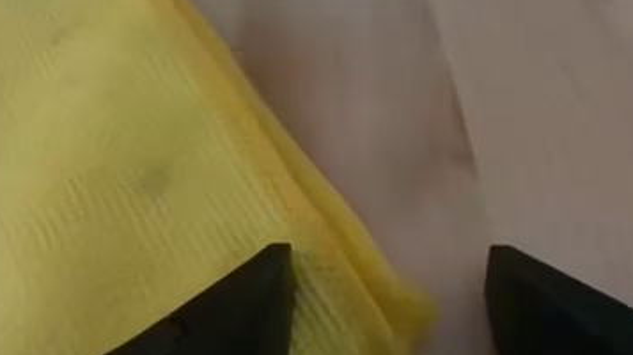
- With 0.029 meters more along my pointing direction, would I still be short of the yellow towel @ <9, 157>?
(A) No
(B) Yes
- A
- Distance and direction, both horizontal and vertical, from the gripper's aim to the yellow towel @ <9, 157>?
(A) 0.08 meters to the left and 0.02 meters up
(B) 0.08 meters to the right and 0.02 meters up
- A
